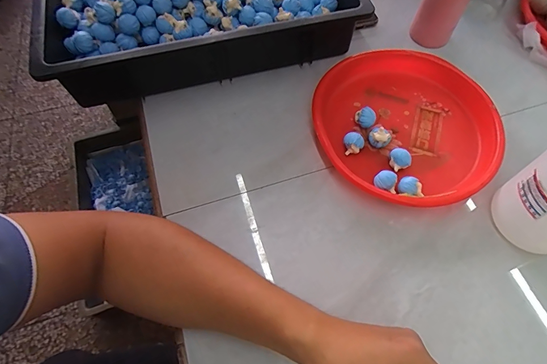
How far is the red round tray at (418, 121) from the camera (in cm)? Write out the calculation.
Opposite edges: (313, 128), (504, 128)
Actual size: about 26.9 cm
Apparent size = 504 - 313 = 191 px
Focal length: about 350 px
Depth = focal length * actual size / apparent size = 350 * 26.9 / 191 = 49.3 cm
